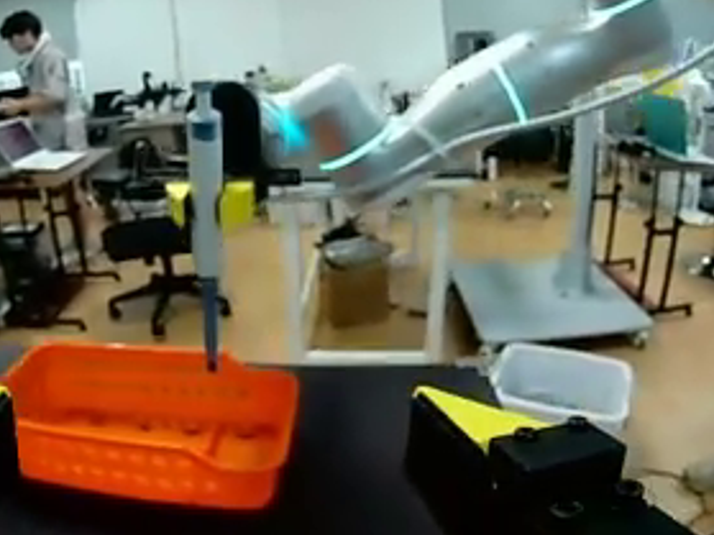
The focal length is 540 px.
* **distant one of the point at [380, 149], the point at [387, 311]:** the point at [387, 311]
* **the point at [559, 60] depth (from camera):** 562 mm
* **camera depth of the point at [554, 328]:** 2098 mm
* **point-to-point distance the point at [554, 328]–the point at [380, 149]:** 1726 mm
* **estimated 3D distance, the point at [559, 60] to the point at [387, 311]:** 1926 mm
* **Euclidean distance the point at [357, 42] to the point at [106, 410]:** 4839 mm
* **the point at [357, 42] depth estimate:** 4825 mm
